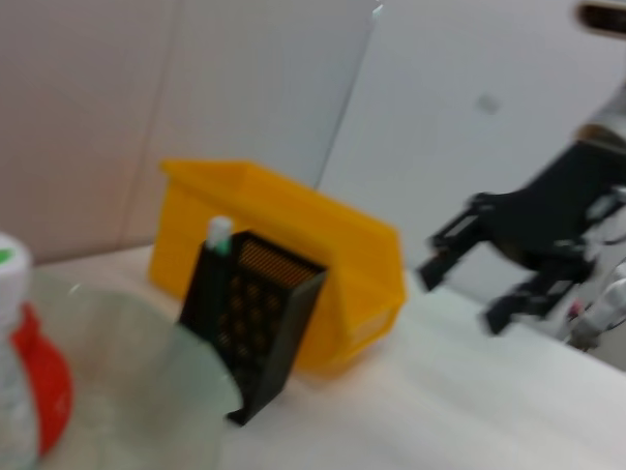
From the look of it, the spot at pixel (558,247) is 0.373 meters from the camera.
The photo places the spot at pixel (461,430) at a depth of 0.528 meters.
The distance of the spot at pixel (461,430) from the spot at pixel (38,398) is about 0.344 meters.
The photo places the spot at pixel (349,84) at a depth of 0.935 meters.
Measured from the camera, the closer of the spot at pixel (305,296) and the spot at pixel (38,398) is the spot at pixel (38,398).
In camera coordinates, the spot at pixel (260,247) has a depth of 0.476 meters.
